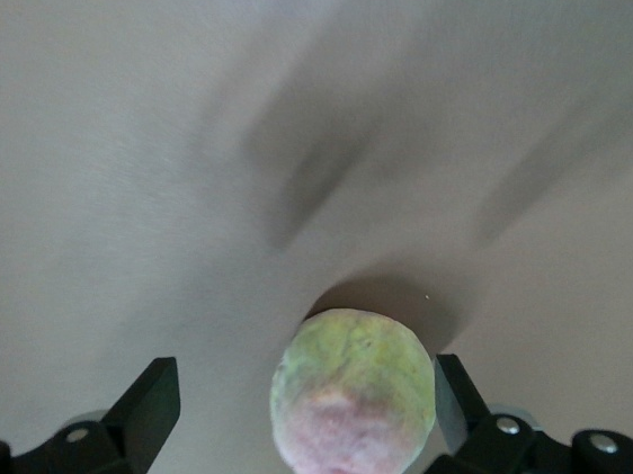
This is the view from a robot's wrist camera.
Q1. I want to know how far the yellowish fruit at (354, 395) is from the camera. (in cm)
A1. approx. 18.4 cm

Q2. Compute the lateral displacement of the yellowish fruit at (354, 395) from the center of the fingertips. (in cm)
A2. right 1.9 cm

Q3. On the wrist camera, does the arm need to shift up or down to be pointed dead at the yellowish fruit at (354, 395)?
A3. down

